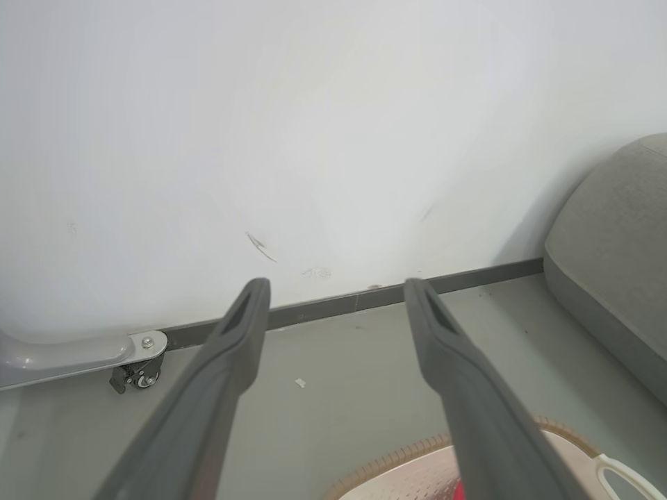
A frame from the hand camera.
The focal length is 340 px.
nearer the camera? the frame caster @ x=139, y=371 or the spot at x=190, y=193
the spot at x=190, y=193

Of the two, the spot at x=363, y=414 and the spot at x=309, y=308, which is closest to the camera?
the spot at x=363, y=414

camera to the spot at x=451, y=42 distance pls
371 mm

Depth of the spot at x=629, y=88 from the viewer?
473 mm

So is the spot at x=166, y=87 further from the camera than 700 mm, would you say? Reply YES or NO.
NO

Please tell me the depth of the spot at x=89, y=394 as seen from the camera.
479 mm

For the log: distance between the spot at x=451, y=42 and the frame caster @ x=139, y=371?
561 mm

